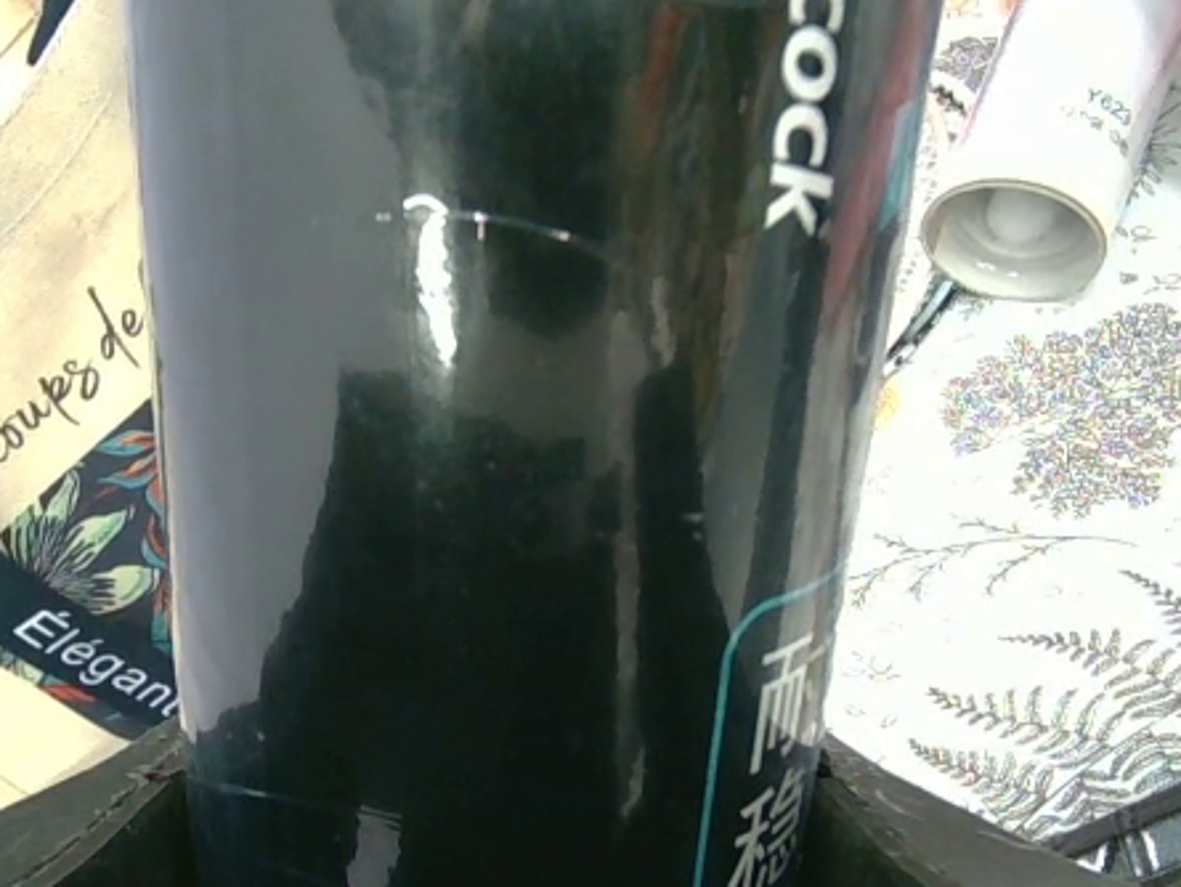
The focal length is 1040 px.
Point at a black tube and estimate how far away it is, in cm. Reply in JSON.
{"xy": [524, 205], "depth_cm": 7.0}
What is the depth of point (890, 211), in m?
0.081
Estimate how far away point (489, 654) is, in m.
0.080
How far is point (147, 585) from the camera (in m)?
0.431
